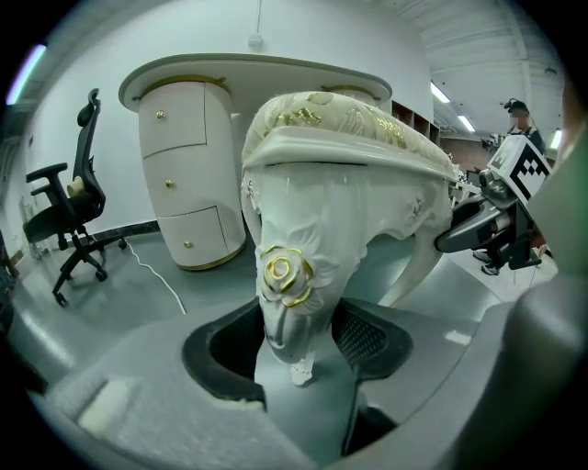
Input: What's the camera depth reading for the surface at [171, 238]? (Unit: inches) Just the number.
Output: 17.5
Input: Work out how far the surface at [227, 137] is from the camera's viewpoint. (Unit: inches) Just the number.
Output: 17.9
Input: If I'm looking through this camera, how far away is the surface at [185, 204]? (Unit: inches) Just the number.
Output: 15.9
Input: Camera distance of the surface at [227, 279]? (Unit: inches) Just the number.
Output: 19.9
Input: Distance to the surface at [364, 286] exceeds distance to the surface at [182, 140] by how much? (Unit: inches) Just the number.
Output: 5.9
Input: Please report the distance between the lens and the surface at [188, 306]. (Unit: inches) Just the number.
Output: 14.7
